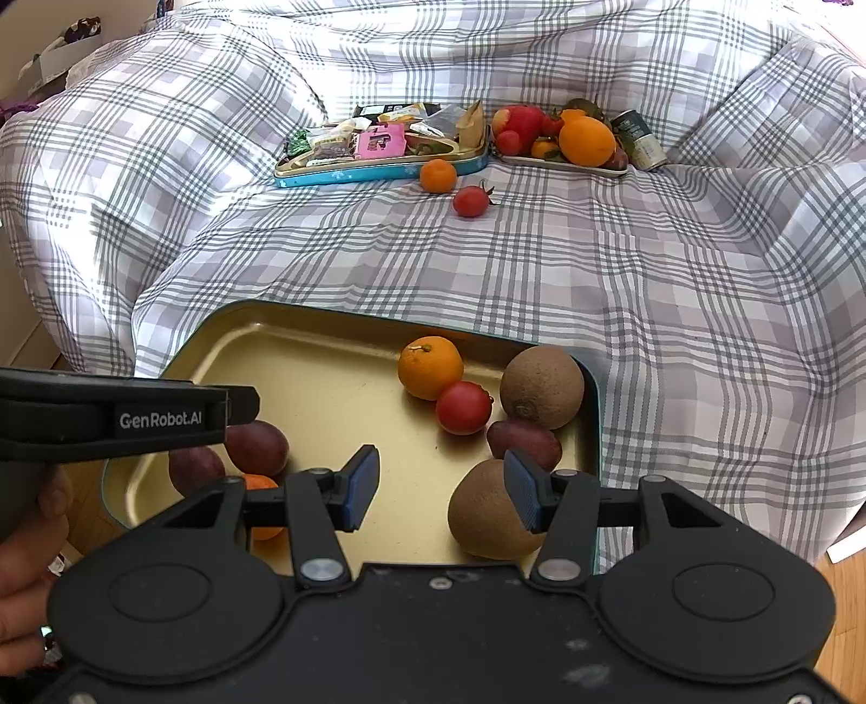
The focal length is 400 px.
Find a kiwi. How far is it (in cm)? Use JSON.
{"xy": [542, 382], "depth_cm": 23.7}
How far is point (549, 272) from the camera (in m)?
0.334
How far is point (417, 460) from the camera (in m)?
0.250
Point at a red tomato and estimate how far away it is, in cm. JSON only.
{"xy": [464, 406], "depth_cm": 24.9}
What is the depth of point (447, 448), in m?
0.256
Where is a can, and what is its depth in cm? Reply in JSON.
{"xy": [642, 145], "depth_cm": 47.9}
